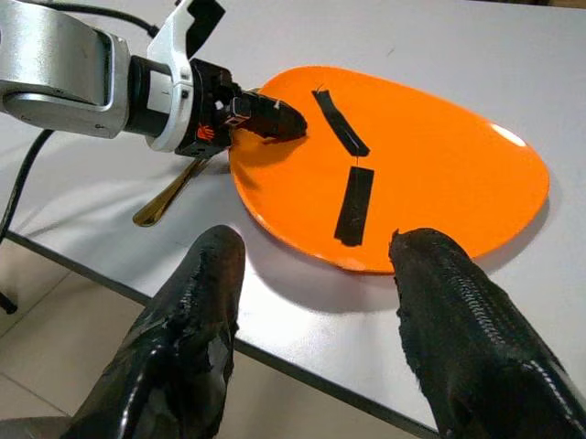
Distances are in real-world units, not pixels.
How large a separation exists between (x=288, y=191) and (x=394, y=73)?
0.756 feet

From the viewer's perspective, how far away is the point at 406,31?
0.487 m

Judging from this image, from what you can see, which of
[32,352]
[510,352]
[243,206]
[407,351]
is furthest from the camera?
[32,352]

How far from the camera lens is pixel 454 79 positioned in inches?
16.17

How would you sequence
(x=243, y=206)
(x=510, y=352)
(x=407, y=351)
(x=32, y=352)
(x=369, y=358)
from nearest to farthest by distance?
1. (x=510, y=352)
2. (x=407, y=351)
3. (x=369, y=358)
4. (x=243, y=206)
5. (x=32, y=352)

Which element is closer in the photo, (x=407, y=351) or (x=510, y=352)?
(x=510, y=352)

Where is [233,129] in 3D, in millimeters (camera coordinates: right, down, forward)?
(-43, -64, 282)

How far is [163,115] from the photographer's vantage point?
0.239m

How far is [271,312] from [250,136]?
0.143 meters

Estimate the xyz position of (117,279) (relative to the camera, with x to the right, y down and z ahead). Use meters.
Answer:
(-0.119, 0.044, 0.256)

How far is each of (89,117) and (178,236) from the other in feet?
0.333

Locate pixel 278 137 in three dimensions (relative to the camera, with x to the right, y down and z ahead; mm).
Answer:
(-10, -63, 307)

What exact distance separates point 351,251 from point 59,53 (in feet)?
0.654

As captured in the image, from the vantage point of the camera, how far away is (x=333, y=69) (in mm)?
369

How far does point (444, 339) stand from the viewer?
6.7 centimetres

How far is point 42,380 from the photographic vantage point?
0.832m

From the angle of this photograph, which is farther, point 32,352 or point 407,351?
point 32,352

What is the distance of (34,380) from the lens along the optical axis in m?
0.835

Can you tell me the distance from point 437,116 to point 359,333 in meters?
0.224

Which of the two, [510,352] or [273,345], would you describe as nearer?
[510,352]

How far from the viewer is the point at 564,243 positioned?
264 mm

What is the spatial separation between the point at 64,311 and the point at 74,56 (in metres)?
0.933

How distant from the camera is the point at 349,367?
21.4cm
